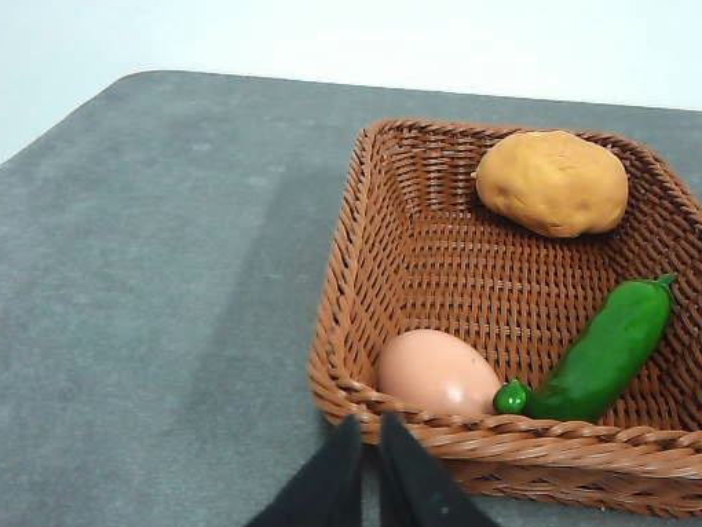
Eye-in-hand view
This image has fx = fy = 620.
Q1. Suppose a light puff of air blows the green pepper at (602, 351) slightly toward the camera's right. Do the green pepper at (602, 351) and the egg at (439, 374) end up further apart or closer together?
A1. Further apart.

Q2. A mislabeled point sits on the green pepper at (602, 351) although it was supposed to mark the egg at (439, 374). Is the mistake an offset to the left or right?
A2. Right.

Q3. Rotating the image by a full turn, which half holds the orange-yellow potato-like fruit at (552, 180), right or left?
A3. Right.

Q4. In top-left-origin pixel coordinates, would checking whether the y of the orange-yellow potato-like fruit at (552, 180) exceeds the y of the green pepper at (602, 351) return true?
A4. No.

